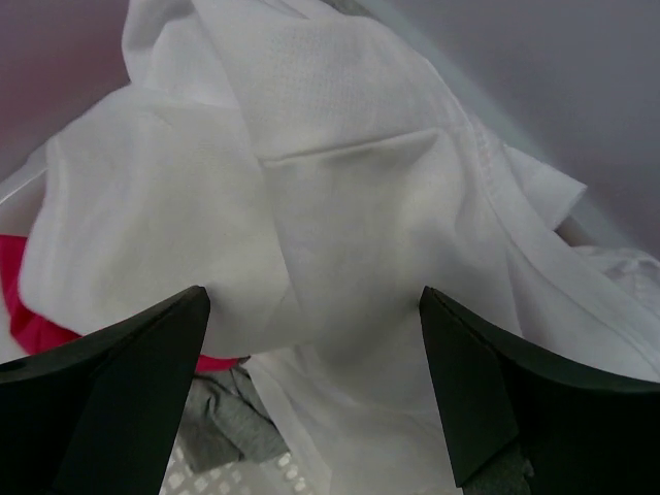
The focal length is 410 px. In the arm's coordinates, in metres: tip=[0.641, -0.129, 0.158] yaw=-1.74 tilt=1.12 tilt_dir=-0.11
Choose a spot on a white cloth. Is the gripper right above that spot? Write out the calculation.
White cloth: pixel (285, 162)
Where the gripper would land: (313, 298)
Error right in the image ≈ -0.005 m
Error up in the image ≈ 0.041 m
Image right, in the arm's axes = (cos(yaw), sin(yaw)) = (cos(-1.74), sin(-1.74)) = (-0.168, -0.986)
Image up, in the arm's axes = (-sin(yaw), cos(yaw)) = (0.986, -0.168)
Move = error right · image right + error up · image up = -0.005 · (-0.168, -0.986) + 0.041 · (0.986, -0.168) = (0.041, -0.002) m
New position = tip + move = (0.641, -0.129) + (0.041, -0.002) = (0.682, -0.131) m
Distance to move = √(0.041² + (-0.002)²) = 0.041 m
Lined up (within 0.02 m)? 0.041 ≥ 0.02, so no
